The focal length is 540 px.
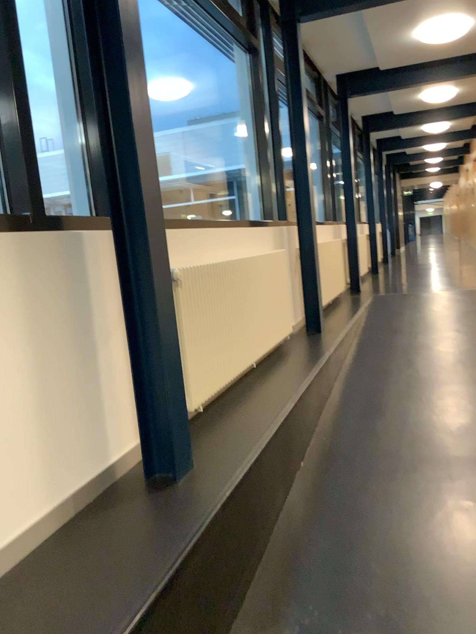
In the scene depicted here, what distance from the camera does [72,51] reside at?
7.76ft

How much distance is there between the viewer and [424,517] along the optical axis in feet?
8.34

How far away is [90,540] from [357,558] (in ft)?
3.83

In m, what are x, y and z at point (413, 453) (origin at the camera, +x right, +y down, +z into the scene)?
(1.01, 0.79, 3.13)

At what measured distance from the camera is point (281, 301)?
448cm

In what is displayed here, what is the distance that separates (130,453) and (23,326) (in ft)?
2.90

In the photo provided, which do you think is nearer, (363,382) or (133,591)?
(133,591)

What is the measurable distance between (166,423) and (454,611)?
1274 millimetres

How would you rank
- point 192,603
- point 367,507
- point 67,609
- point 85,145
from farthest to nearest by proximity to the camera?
point 367,507, point 85,145, point 192,603, point 67,609

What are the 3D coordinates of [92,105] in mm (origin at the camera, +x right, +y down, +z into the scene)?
(-639, -933, 2367)

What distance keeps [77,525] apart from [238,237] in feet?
8.26

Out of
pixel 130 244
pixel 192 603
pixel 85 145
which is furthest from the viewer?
pixel 85 145

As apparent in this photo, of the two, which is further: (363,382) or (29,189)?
(363,382)

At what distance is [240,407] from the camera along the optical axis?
3105 mm

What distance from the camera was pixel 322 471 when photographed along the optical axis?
3.06 metres

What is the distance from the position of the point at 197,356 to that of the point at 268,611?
127cm

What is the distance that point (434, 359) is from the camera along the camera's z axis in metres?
4.62

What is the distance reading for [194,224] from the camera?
322 cm

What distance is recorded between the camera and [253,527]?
7.61 ft

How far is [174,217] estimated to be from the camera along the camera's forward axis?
3.03 meters

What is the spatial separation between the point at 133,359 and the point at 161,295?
284mm

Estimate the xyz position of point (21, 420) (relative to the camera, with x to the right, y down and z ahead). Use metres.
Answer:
(-0.72, 0.34, 1.79)

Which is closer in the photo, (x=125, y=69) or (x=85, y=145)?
(x=125, y=69)
